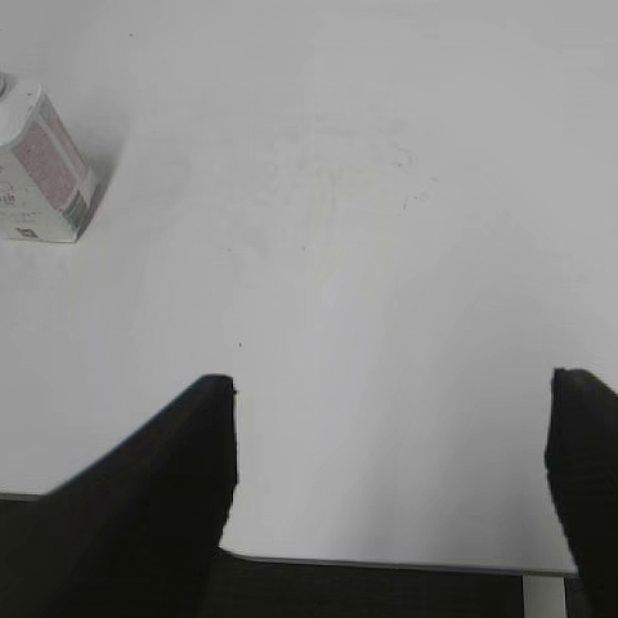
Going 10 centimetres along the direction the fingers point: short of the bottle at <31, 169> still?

Yes

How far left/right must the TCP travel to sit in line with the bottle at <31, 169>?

20.2 centimetres left to line up with the bottle at <31, 169>.

